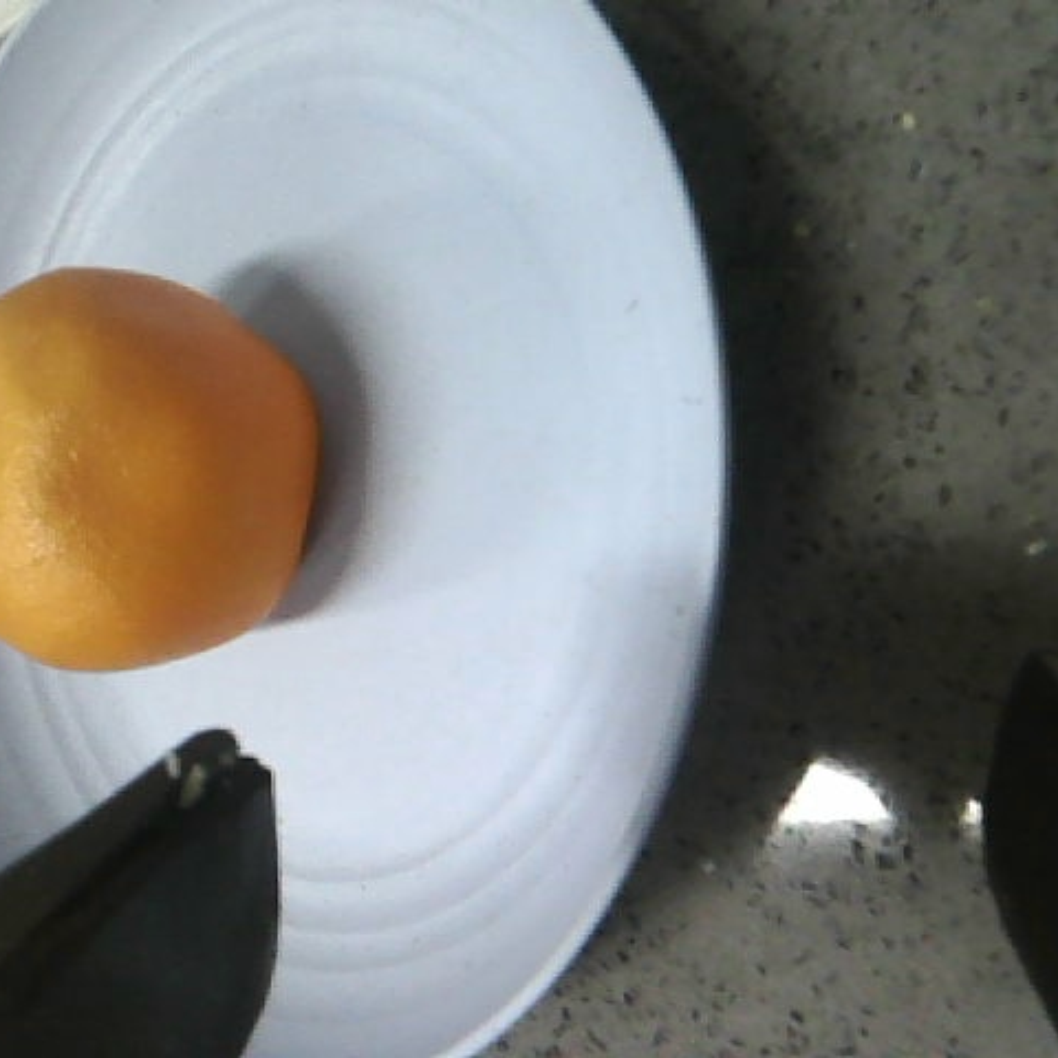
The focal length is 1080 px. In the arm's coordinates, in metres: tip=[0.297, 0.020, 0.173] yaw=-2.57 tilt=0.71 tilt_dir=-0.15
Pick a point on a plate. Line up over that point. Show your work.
Plate: at (426, 188)
Where the gripper would land: (841, 734)
Error right in the image ≈ -0.076 m
Error up in the image ≈ 0.101 m
Image right, in the arm's axes = (cos(yaw), sin(yaw)) = (cos(-2.57), sin(-2.57)) = (-0.841, -0.541)
Image up, in the arm's axes = (-sin(yaw), cos(yaw)) = (0.541, -0.841)
Move = error right × image right + error up × image up = -0.076 × (-0.841, -0.541) + 0.101 × (0.541, -0.841) = (0.119, -0.044) m
New position = tip + move = (0.297, 0.020) + (0.119, -0.044) = (0.416, -0.024) m
Length of the move = √(0.119² + (-0.044)²) = 0.127 m
Already lined up (within 0.02 m)? 0.127 ≥ 0.02, so no
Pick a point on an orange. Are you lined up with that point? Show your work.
Orange: at (117, 439)
Where the gripper would land: (841, 734)
Error right in the image ≈ -0.100 m
Error up in the image ≈ 0.049 m
Image right, in the arm's axes = (cos(yaw), sin(yaw)) = (cos(-2.57), sin(-2.57)) = (-0.841, -0.541)
Image up, in the arm's axes = (-sin(yaw), cos(yaw)) = (0.541, -0.841)
Move = error right × image right + error up × image up = -0.100 × (-0.841, -0.541) + 0.049 × (0.541, -0.841) = (0.111, 0.013) m
New position = tip + move = (0.297, 0.020) + (0.111, 0.013) = (0.408, 0.033) m
Length of the move = √(0.111² + 0.013²) = 0.112 m
Lined up (within 0.02 m)? 0.112 ≥ 0.02, so no
